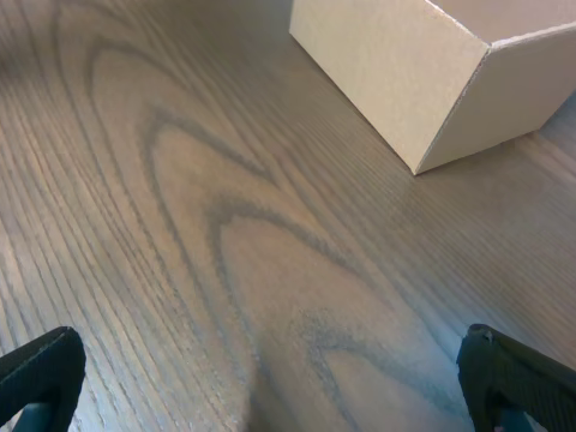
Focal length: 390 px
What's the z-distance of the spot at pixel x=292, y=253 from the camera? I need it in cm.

Roughly 23.3 centimetres from the viewpoint.

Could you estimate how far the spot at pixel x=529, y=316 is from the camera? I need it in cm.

About 23.0 centimetres from the camera.

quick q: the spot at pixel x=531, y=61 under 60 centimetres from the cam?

yes

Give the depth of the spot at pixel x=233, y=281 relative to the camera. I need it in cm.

Estimated at 21.8 centimetres.

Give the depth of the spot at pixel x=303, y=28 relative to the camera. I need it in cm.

32.9 centimetres, roughly.

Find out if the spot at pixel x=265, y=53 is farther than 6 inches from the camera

yes

